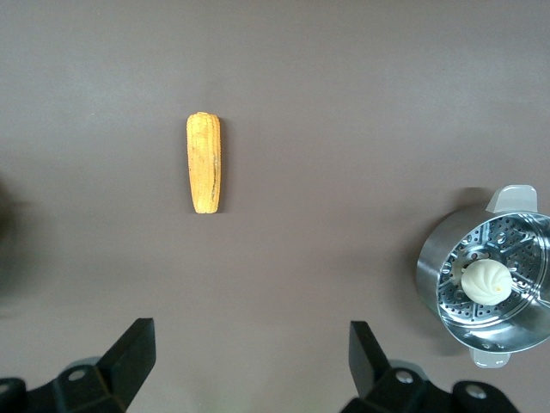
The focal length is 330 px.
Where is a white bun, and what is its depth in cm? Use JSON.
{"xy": [487, 279], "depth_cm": 53.6}
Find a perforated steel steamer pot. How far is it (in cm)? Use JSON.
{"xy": [430, 268], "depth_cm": 52.8}
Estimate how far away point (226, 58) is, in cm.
50.9
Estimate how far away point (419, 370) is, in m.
0.625
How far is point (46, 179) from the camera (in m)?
0.542
